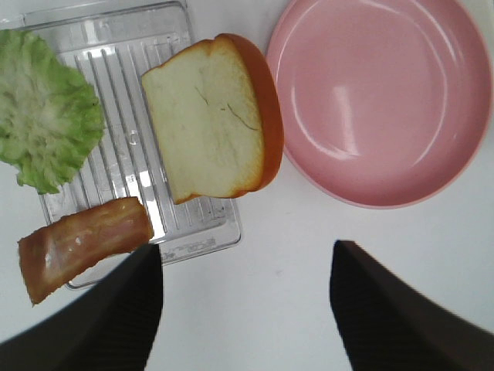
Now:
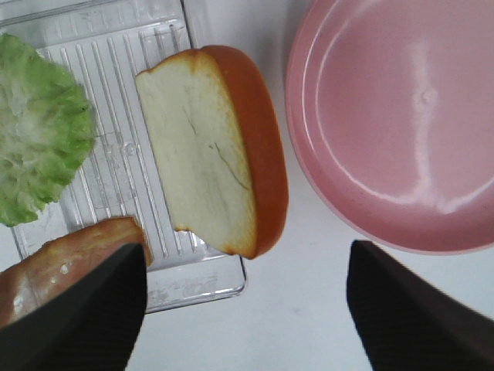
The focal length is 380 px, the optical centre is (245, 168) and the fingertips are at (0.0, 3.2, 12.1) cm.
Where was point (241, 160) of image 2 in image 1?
[252, 109]
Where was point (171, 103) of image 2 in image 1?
[183, 87]
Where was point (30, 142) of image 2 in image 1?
[50, 129]
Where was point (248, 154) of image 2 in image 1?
[258, 103]
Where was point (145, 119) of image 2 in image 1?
[149, 110]
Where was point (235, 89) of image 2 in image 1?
[247, 59]
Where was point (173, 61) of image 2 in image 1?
[187, 52]
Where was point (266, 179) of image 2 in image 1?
[271, 121]
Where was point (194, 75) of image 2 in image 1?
[209, 57]
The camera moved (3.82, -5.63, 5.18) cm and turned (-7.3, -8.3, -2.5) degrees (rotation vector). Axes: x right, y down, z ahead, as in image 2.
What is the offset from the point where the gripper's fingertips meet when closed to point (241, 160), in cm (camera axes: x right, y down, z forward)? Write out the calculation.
Same point in image 1: (252, 109)
Lens distortion: small
With the camera's turn undone = (252, 109) rotated by (7.3, 8.3, 2.5) degrees = (312, 58)
Shift in y = 58 - 160 = -102 px
Pixels from centre = 58 - 168 = -110 px
Depth = (focal length * move down - pixels from centre * move ahead) / shift = (380 * (-5.63) - (-110) * 5.18) / (-102) = (-2139.4 - (-569.8)) / (-102) = -1569.6 / (-102) = 15.4 cm
Right of the camera = (x - centre x) * depth / focal length = (241 - 245) * 15.4 / 380 = -0.2 cm
Down from the camera = (y - centre y) * depth / focal length = (160 - 168) * 15.4 / 380 = -0.3 cm
From the fingertips = (right, down, depth) - fingertips = (-0.2, -0.3, 15.4) - (0.0, 3.2, 12.1) = (-0.2, -3.5, 3.3) cm
Would the fingertips close on that exact spot? no
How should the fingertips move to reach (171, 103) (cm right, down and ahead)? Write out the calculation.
Same point in image 1: (183, 87)
Lens distortion: small
With the camera's turn undone = (183, 87) rotated by (7.3, 8.3, 2.5) degrees = (242, 34)
Shift in x = 242 - 171 = 71 px
Pixels from centre = 242 - 245 = -3 px
Depth = (focal length * move right - pixels from centre * move ahead) / shift = (380 * 3.82 - (-3) * 5.18) / 71 = (1451.6 - (-15.54)) / 71 = 1467.14 / 71 = 20.7 cm
Right of the camera = (x - centre x) * depth / focal length = (171 - 245) * 20.7 / 380 = -4.0 cm
Down from the camera = (y - centre y) * depth / focal length = (103 - 168) * 20.7 / 380 = -3.5 cm
From the fingertips = (right, down, depth) - fingertips = (-4.0, -3.5, 20.7) - (0.0, 3.2, 12.1) = (-4.0, -6.7, 8.6) cm
Would the fingertips close on that exact spot? no
